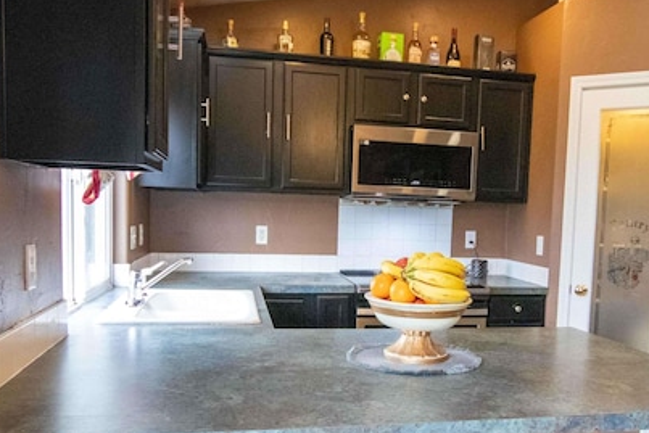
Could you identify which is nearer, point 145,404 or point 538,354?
point 145,404

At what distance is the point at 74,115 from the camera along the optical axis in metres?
1.38

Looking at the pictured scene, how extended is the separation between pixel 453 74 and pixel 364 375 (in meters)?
2.74

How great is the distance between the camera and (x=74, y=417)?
43.3 inches

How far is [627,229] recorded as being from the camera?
126 inches

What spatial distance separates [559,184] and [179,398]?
9.35 feet

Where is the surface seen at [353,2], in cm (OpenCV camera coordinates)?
(20, -138, 394)

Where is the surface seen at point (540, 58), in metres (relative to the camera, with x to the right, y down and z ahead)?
(1.36, -0.99, 3.70)

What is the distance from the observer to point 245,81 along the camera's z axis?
141 inches

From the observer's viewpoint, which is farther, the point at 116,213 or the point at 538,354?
the point at 116,213

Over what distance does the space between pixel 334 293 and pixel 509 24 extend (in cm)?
220

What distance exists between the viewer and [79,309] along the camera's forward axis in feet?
7.83

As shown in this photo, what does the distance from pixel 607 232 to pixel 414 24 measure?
72.2 inches

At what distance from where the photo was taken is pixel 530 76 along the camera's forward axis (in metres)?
3.75

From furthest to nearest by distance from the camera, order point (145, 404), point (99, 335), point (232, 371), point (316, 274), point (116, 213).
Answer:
point (316, 274)
point (116, 213)
point (99, 335)
point (232, 371)
point (145, 404)

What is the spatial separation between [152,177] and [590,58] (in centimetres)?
254

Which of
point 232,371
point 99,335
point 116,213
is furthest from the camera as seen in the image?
point 116,213

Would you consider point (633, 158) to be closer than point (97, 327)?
No

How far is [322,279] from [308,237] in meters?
0.44

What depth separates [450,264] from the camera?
144 centimetres

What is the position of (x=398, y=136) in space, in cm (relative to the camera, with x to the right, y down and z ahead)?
(46, -49, 362)

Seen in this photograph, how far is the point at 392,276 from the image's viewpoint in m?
1.49

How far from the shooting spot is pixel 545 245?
11.7ft
